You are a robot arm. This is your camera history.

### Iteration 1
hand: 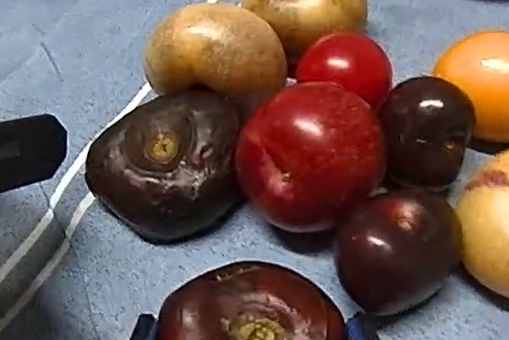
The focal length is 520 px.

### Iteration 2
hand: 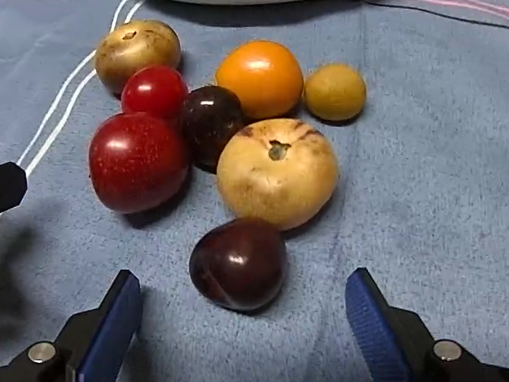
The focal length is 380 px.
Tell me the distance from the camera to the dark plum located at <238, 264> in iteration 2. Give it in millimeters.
I'd say 106 mm.

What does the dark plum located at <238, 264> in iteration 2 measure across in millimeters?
It measures about 29 mm.

